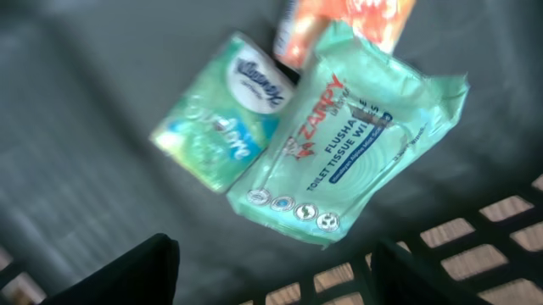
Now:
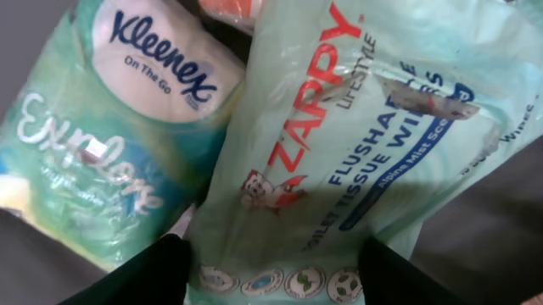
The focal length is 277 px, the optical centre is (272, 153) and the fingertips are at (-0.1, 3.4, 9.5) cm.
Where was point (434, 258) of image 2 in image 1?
[383, 209]
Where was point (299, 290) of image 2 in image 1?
[301, 215]
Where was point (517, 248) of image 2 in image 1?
[429, 207]
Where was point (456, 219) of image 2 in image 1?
[398, 186]
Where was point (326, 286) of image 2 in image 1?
[316, 218]
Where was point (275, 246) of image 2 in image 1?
[296, 179]
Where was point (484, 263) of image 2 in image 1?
[409, 213]
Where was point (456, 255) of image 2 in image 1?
[395, 208]
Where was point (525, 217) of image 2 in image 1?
[436, 189]
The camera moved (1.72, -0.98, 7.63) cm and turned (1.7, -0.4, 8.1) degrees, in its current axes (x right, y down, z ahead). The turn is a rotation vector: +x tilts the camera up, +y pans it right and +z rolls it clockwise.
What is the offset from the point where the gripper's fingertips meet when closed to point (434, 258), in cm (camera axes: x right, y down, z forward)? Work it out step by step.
Match in image 1: (383, 209)
Lens distortion: small
Corrected for the turn = (383, 209) rotated by (-1.7, 0.4, -8.1) degrees = (393, 201)
Shift in y = 201 - 258 = -57 px
Pixels from centre = 201 - 153 = 48 px
Depth = (focal length · move down - pixels from centre · move ahead) / shift = (277 · (-0.98) - 48 · 7.63) / (-57) = (-271.46 - 366.24) / (-57) = -637.7 / (-57) = 11.2 cm
Right of the camera ≈ 6.7 cm
Down from the camera ≈ 4.3 cm
From the fingertips = (right, down, depth) - fingertips = (6.7, 4.3, 11.2) - (-0.1, 3.4, 9.5) = (6.8, 0.9, 1.7) cm
Would the fingertips close on that exact spot? no
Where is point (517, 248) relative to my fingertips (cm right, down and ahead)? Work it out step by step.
Match in image 1: (429, 207)
Lens distortion: small
Corrected for the turn = (429, 207) rotated by (-1.7, 0.4, -8.1) degrees = (439, 193)
Shift in x = 439 - 517 = -78 px
Pixels from centre = 439 - 272 = 167 px
Depth = (focal length · move right - pixels from centre · move ahead) / shift = (277 · 1.72 - 167 · 7.63) / (-78) = (476.44 - 1274.21) / (-78) = -797.77 / (-78) = 10.2 cm
Right of the camera ≈ 9.2 cm
Down from the camera ≈ 3.6 cm
From the fingertips = (right, down, depth) - fingertips = (9.2, 3.6, 10.2) - (-0.1, 3.4, 9.5) = (9.3, 0.2, 0.7) cm
Would the fingertips close on that exact spot? no
